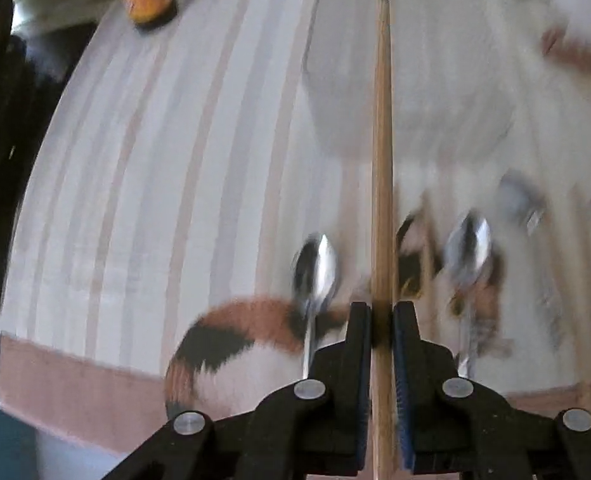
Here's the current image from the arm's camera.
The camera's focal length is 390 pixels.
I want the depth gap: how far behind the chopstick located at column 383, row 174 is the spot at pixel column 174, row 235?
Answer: By about 18.1 centimetres.
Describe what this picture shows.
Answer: A black two-fingered gripper holds a thin wooden stick upright in the frame, above a striped cloth with metal spoons and a clear plastic-looking item on it.
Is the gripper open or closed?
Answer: Nearly closed, around something thin
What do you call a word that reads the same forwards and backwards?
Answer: A palindrome
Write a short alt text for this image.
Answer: A black gripper holding a thin wooden stick over a striped tablecloth with spoons.
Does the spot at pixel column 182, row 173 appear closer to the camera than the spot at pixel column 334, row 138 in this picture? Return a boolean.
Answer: False
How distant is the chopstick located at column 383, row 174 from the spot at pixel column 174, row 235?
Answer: Roughly 22.8 centimetres.
